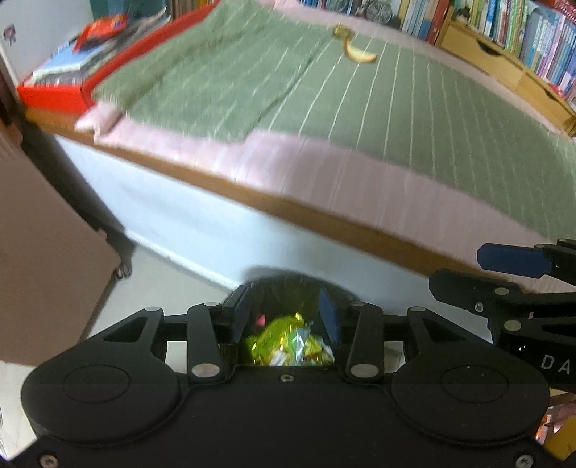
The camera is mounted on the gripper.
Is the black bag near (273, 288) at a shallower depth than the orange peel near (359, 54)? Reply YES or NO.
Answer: NO.
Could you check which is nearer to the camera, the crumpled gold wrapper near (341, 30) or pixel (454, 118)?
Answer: pixel (454, 118)
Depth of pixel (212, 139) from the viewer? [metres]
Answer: About 0.249 m from the camera.
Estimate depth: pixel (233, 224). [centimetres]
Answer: 39.9 cm, roughly.
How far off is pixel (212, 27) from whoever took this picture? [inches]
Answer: 13.2 in.
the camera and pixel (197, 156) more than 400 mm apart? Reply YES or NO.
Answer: NO.
